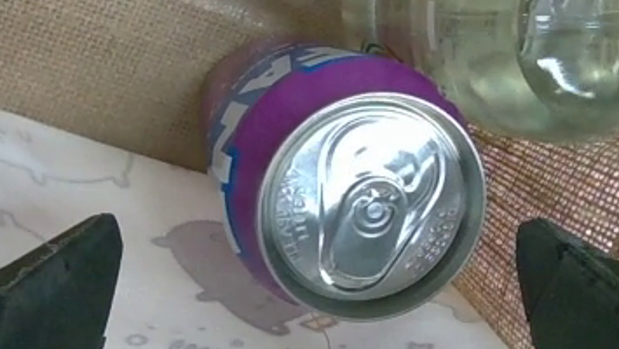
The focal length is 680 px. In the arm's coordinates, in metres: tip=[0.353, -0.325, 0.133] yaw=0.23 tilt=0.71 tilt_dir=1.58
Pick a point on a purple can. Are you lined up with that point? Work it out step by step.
Purple can: pixel (360, 191)
Where the gripper would land if it went straight down: (319, 235)
Offset right in the picture ≈ 0.008 m
Offset up in the picture ≈ 0.009 m
Picture right, in the arm's axes = (cos(yaw), sin(yaw)) = (cos(0.23), sin(0.23)) = (0.974, 0.228)
Picture up, in the arm's axes = (-sin(yaw), cos(yaw)) = (-0.228, 0.974)
Move = offset right × picture right + offset up × picture up = 0.008 × (0.974, 0.228) + 0.009 × (-0.228, 0.974) = (0.006, 0.011) m
Target = tip + move = (0.353, -0.325) + (0.006, 0.011) = (0.359, -0.314) m
Distance to move = √(0.006² + 0.011²) = 0.013 m
Lined up (within 0.02 m)? 0.013 < 0.02, so yes
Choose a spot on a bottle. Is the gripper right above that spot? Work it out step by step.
Bottle: pixel (569, 18)
Where the gripper would land if it went straight down: (319, 235)
Offset right in the picture ≈ 0.051 m
Offset up in the picture ≈ 0.046 m
Picture right, in the arm's axes = (cos(yaw), sin(yaw)) = (cos(0.23), sin(0.23)) = (0.974, 0.228)
Picture up, in the arm's axes = (-sin(yaw), cos(yaw)) = (-0.228, 0.974)
Move = offset right × picture right + offset up × picture up = 0.051 × (0.974, 0.228) + 0.046 × (-0.228, 0.974) = (0.039, 0.056) m
Target = tip + move = (0.353, -0.325) + (0.039, 0.056) = (0.392, -0.269) m
Distance to move = √(0.039² + 0.056²) = 0.068 m
Lined up (within 0.02 m)? 0.068 ≥ 0.02, so no
